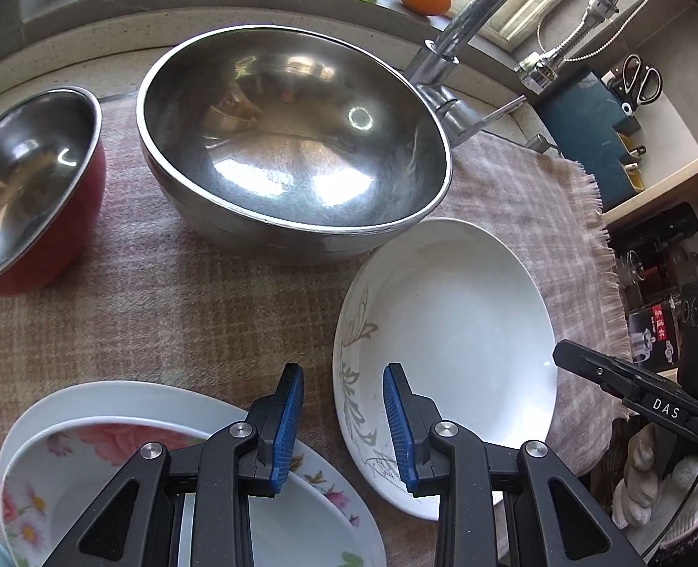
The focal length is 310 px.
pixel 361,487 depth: 13.7 centimetres
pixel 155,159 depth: 7.5 centimetres
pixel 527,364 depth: 19.4 centimetres
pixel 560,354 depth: 17.5 centimetres
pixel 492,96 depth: 41.4 centimetres
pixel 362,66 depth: 14.7 centimetres
